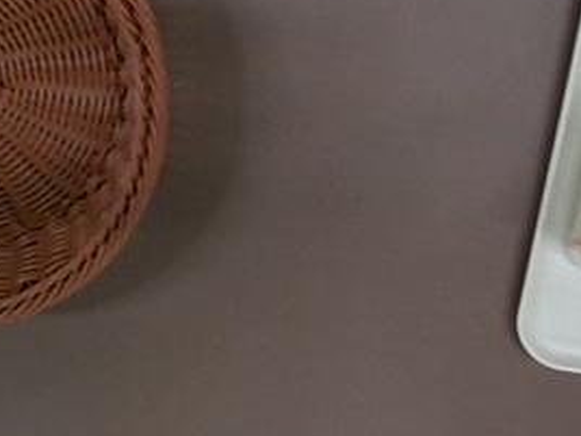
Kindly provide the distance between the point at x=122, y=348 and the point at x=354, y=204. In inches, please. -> The 3D distance between the point at x=122, y=348 and the point at x=354, y=204 comes to 7.3 inches.
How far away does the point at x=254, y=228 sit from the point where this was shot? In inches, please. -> The point at x=254, y=228 lies at roughly 20.8 inches from the camera.
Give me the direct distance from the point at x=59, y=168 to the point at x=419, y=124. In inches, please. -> As the crow flies, the point at x=59, y=168 to the point at x=419, y=124 is 8.6 inches.
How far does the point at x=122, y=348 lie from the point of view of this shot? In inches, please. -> The depth of the point at x=122, y=348 is 22.4 inches.
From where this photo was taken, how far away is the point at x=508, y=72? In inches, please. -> From the lens, the point at x=508, y=72 is about 18.9 inches away.
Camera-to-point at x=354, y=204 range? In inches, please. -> Along the camera's viewing axis, the point at x=354, y=204 is 20.4 inches out.
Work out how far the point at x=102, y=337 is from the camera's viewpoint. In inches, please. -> The point at x=102, y=337 appears at a camera distance of 22.3 inches.
